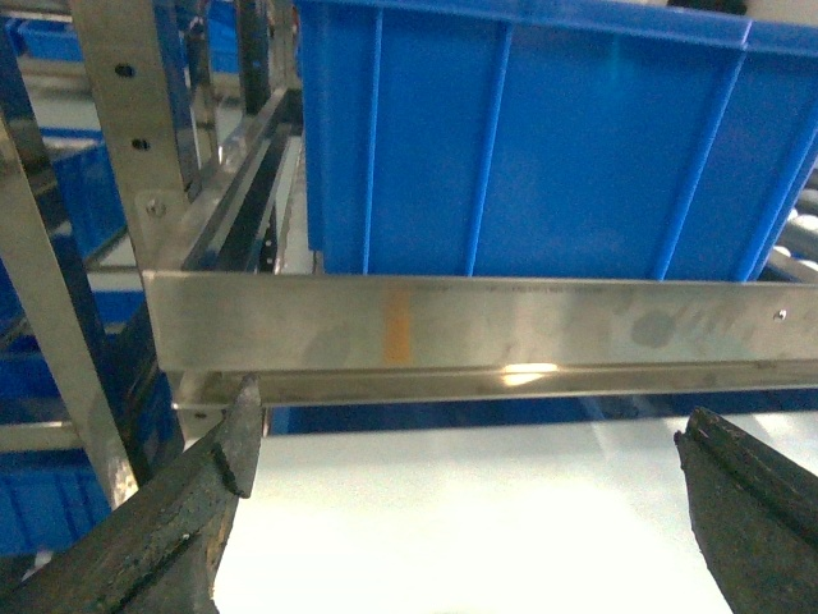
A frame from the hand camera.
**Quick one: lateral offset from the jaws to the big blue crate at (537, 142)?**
59 mm to the right.

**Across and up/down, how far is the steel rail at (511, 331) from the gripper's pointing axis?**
54 mm to the right, then 112 mm down.

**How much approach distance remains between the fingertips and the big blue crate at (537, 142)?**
225 mm.

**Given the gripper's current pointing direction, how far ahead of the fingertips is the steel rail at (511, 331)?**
215 mm.

